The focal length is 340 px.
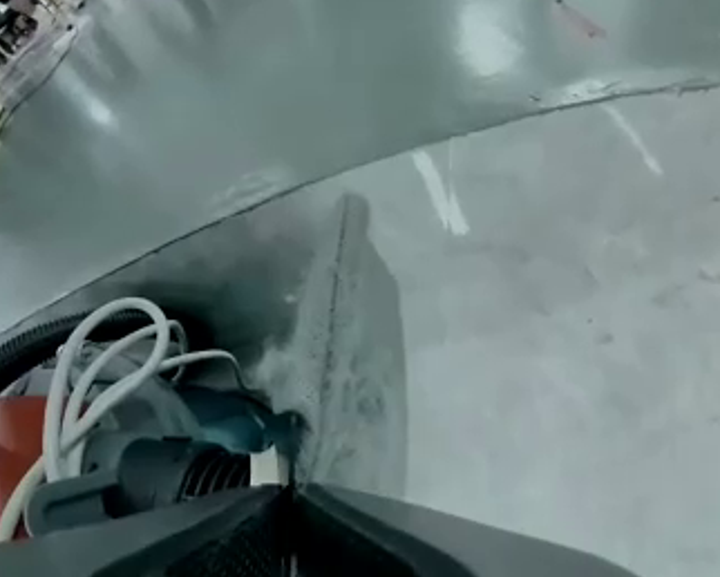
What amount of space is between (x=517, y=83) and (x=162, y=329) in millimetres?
332

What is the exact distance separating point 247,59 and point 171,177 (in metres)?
0.122

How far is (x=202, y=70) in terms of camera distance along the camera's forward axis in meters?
0.233

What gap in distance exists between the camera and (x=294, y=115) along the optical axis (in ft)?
0.852

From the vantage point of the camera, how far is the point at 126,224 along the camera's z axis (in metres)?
0.284

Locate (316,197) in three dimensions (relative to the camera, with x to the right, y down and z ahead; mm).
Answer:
(-37, -80, 294)

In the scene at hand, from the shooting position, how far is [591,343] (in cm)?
40.9

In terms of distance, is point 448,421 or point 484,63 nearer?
point 484,63

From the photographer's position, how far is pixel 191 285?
332 millimetres

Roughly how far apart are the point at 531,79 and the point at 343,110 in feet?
0.537

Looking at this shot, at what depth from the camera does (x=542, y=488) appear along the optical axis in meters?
0.383

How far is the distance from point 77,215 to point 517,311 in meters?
0.504

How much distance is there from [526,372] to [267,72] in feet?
1.373

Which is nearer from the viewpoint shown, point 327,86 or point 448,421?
point 327,86

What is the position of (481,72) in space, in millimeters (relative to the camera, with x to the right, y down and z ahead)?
(104, -177, 256)

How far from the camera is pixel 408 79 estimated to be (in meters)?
0.255

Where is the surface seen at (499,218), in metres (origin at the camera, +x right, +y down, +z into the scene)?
(0.138, -0.070, 0.330)

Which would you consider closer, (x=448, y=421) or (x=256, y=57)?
(x=256, y=57)

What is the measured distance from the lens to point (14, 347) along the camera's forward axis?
21.6 cm

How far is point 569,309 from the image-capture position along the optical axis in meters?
0.406

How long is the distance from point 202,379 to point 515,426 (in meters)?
0.394
